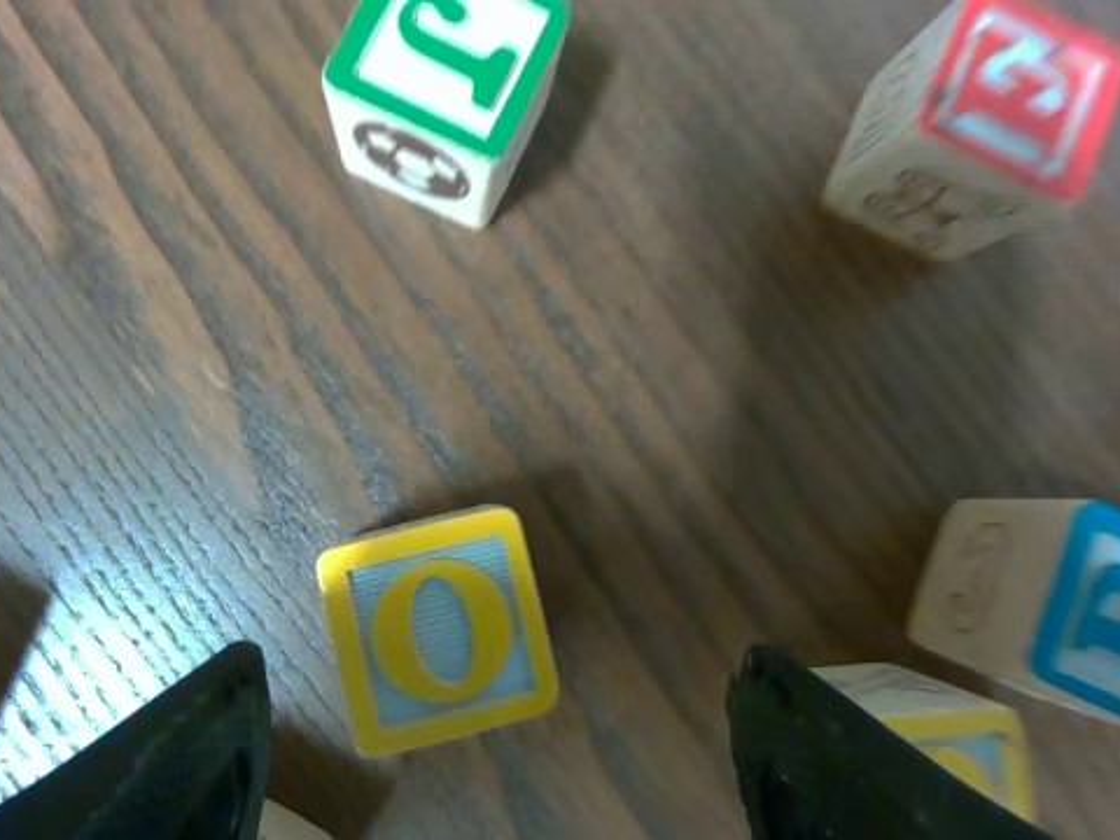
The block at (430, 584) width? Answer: 2.9 centimeters
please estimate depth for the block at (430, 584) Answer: 10.7 centimeters
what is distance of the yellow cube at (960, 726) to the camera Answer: 11.1 centimeters
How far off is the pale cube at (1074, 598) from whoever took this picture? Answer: 11.4 centimeters
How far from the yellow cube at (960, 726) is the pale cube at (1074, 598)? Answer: 2.7 centimeters
